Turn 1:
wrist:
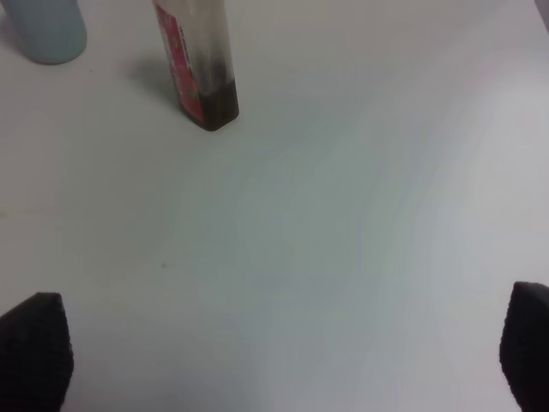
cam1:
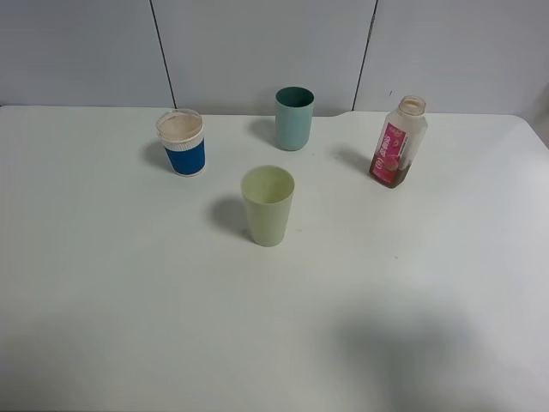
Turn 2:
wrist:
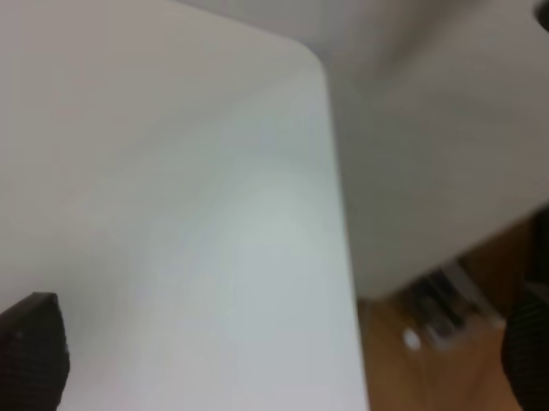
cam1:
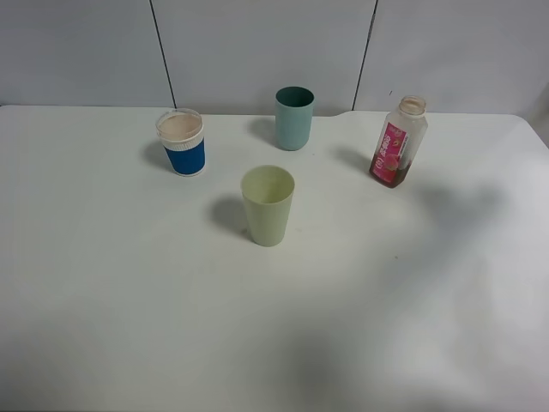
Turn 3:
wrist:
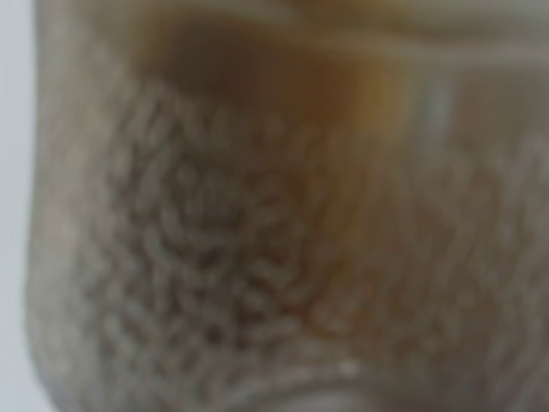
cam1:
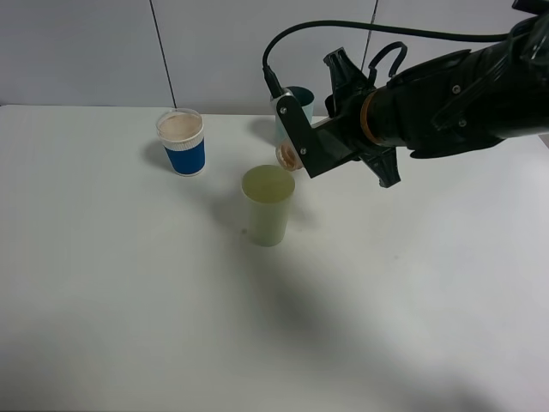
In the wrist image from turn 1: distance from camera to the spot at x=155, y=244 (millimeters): 384
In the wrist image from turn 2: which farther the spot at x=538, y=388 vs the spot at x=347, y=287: spot at x=347, y=287
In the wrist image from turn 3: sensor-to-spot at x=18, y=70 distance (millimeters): 159
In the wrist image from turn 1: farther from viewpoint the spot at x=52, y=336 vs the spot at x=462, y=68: spot at x=462, y=68
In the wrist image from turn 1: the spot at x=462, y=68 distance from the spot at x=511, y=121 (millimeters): 78
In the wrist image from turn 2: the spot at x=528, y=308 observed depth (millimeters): 113
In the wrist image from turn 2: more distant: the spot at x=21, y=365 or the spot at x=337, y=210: spot at x=337, y=210
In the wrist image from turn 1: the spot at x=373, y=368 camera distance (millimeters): 323
